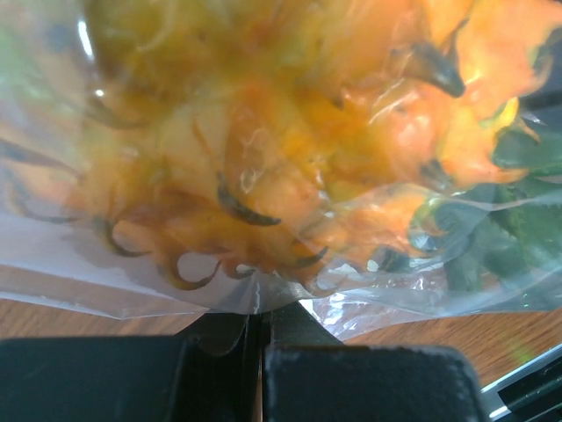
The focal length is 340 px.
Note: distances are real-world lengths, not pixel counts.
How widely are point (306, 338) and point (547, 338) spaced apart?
243 millimetres

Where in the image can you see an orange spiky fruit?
(263, 158)

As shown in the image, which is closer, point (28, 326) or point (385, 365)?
point (385, 365)

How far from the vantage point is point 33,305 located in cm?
17.8

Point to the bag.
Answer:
[105, 281]

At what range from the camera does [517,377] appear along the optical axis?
257mm

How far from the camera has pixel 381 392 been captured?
0.031 meters

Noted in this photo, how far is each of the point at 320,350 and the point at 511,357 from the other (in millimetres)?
274

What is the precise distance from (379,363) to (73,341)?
30 millimetres

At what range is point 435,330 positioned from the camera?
21.7 centimetres

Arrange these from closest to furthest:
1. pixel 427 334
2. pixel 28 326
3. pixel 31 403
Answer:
1. pixel 31 403
2. pixel 28 326
3. pixel 427 334

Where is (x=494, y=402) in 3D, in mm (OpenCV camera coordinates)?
(166, 150, 270)

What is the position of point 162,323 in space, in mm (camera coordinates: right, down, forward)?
(-71, 62, 194)

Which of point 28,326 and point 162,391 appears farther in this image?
point 28,326

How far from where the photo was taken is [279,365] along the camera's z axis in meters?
0.032

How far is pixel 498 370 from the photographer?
24.7 centimetres

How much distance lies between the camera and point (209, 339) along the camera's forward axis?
0.071 metres

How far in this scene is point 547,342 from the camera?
23.5 cm
